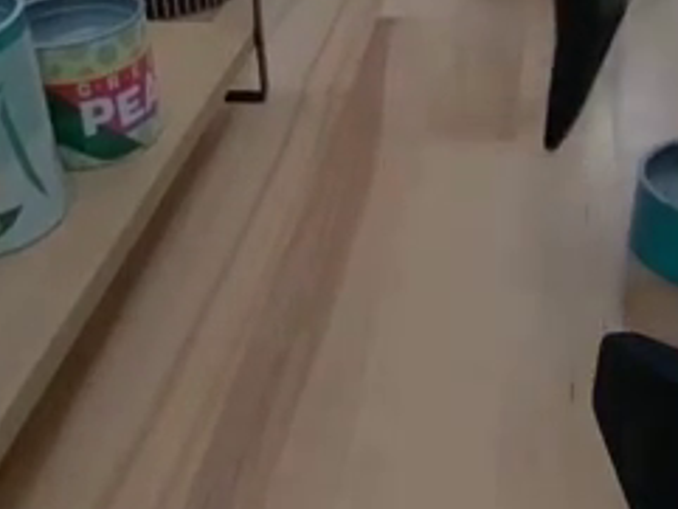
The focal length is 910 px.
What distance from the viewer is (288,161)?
46.2 cm

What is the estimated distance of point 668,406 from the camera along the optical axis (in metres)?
0.099

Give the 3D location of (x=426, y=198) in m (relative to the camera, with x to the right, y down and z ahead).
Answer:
(0.039, -0.027, 0.432)

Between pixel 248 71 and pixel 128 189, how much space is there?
0.193m

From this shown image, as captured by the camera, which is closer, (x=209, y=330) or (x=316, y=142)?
(x=209, y=330)

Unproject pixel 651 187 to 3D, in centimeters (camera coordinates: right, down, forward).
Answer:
(12.1, -2.7, 37.3)

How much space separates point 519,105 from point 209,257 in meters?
0.198

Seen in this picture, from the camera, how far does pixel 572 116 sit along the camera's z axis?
339 millimetres

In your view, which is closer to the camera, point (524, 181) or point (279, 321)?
point (279, 321)

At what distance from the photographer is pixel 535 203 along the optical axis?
1.391 ft

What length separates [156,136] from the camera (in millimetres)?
398

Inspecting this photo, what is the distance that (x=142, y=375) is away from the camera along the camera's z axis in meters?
0.343

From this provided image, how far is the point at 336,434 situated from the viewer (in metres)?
0.318

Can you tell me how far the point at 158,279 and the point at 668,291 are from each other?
0.206 meters

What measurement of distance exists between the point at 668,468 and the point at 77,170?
318 mm

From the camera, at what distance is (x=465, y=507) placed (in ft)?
0.962

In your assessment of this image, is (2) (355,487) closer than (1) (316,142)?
Yes

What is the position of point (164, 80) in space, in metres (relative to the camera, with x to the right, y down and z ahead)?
(-0.088, -0.087, 0.446)

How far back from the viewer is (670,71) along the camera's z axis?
1.714 ft

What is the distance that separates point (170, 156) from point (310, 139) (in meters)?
0.110

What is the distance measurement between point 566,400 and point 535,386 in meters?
0.011

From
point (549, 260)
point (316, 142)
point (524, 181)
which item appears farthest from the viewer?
point (316, 142)

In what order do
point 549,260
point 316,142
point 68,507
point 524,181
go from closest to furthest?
point 68,507 < point 549,260 < point 524,181 < point 316,142
